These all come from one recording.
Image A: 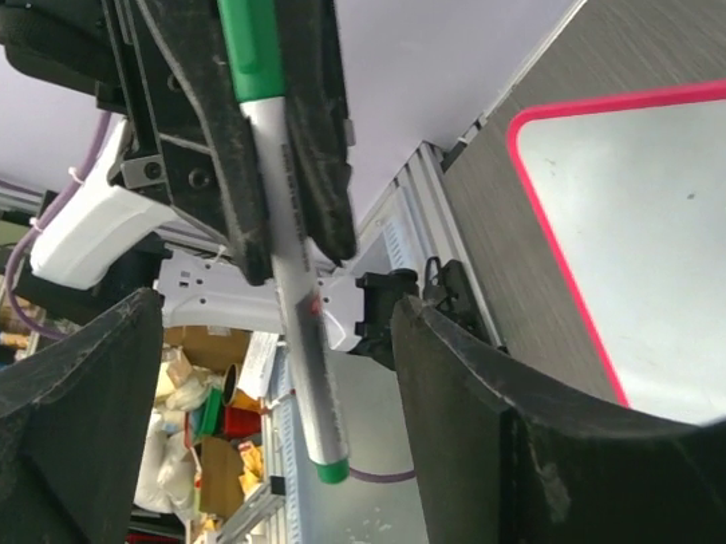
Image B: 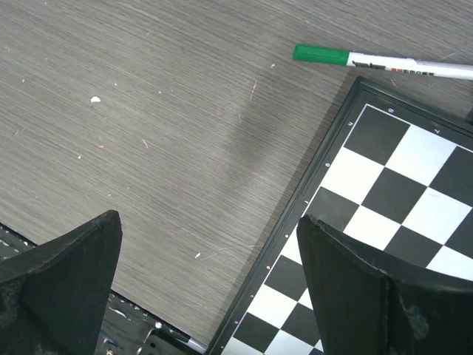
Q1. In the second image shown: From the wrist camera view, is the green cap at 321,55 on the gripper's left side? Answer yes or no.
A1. no

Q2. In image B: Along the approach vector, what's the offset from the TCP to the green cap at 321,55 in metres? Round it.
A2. About 0.15 metres along the axis.

